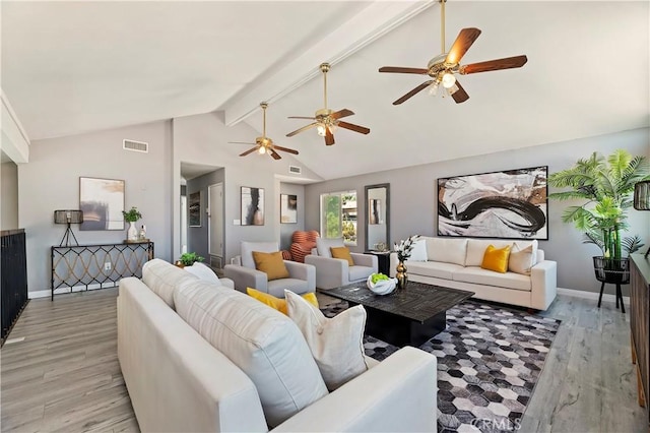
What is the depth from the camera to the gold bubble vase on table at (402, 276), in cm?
321.9
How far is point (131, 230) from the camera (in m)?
4.949
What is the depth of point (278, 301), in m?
1.445
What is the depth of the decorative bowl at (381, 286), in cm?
289.7
